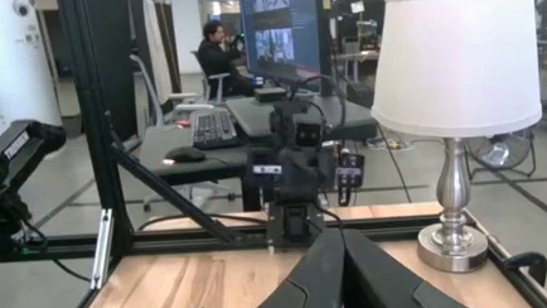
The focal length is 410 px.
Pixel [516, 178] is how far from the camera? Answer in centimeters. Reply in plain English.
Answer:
Pixel [516, 178] sits 317.3 centimeters from the camera.
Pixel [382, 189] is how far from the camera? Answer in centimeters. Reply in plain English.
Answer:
Pixel [382, 189] sits 302.1 centimeters from the camera.
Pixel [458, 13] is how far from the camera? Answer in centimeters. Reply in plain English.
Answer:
Pixel [458, 13] sits 53.3 centimeters from the camera.
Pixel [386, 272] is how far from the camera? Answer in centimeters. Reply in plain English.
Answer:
Pixel [386, 272] sits 7.6 centimeters from the camera.
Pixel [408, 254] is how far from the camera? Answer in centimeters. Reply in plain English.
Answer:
Pixel [408, 254] sits 76.4 centimeters from the camera.
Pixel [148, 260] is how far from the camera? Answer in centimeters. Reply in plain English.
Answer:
Pixel [148, 260] sits 82.3 centimeters from the camera.
